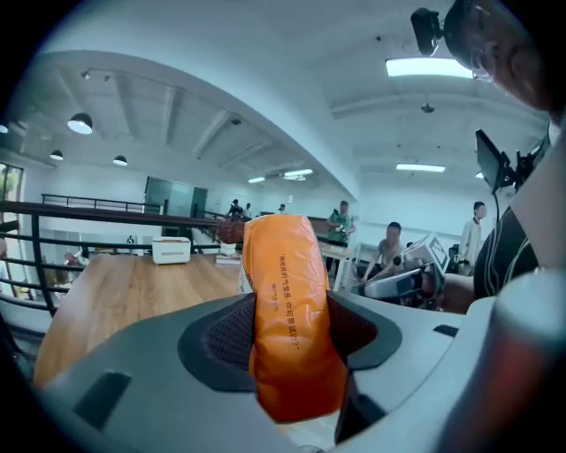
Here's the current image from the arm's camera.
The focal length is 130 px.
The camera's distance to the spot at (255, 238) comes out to 0.10 metres.
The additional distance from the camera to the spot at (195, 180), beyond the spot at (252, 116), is 3.82 metres.
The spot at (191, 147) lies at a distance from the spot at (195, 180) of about 1.46 metres.
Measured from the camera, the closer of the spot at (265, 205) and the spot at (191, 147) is the spot at (191, 147).
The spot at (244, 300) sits 0.08 metres from the camera.
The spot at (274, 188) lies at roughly 6.20 metres from the camera.
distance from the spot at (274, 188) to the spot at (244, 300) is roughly 6.44 metres
